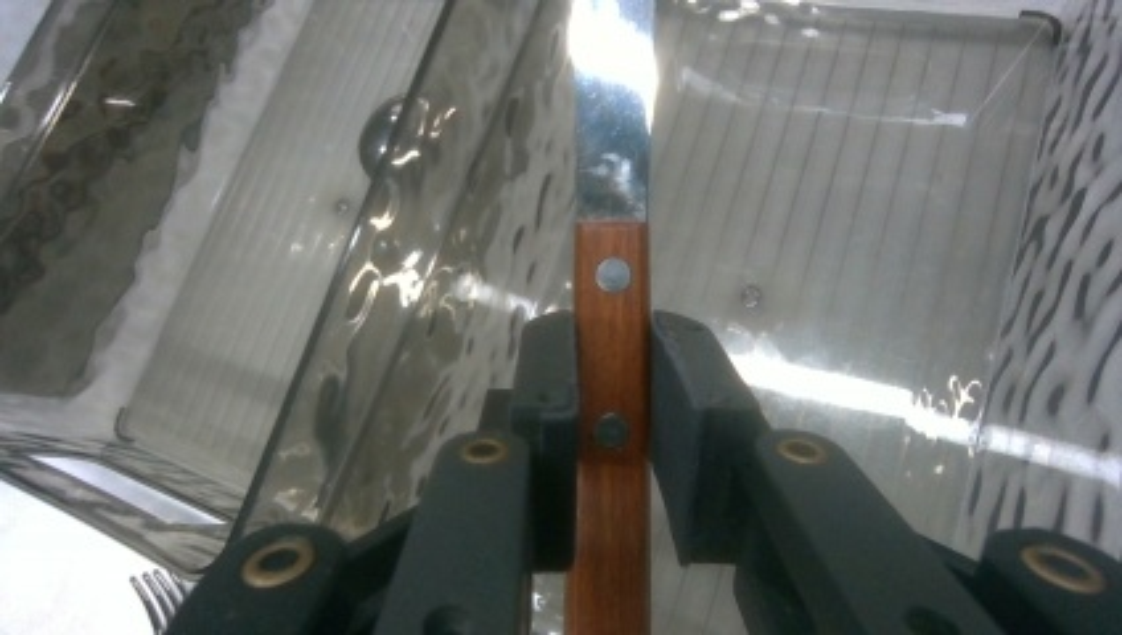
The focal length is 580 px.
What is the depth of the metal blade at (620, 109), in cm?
8.6
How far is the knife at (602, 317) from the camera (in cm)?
8.9
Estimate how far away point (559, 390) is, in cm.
7.2
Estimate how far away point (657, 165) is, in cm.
22.6
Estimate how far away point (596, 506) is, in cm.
8.6
